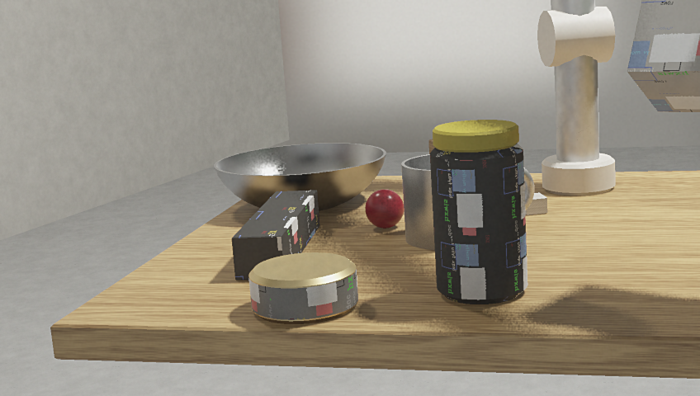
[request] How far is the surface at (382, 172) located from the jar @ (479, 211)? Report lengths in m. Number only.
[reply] 4.403
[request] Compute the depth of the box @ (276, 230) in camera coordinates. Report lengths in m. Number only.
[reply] 0.933
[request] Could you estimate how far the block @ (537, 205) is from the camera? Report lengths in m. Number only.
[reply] 1.085
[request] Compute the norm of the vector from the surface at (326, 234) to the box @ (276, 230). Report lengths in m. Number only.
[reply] 0.139
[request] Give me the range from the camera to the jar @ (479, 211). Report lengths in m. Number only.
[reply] 0.796
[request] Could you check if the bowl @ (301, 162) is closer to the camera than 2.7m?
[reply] yes
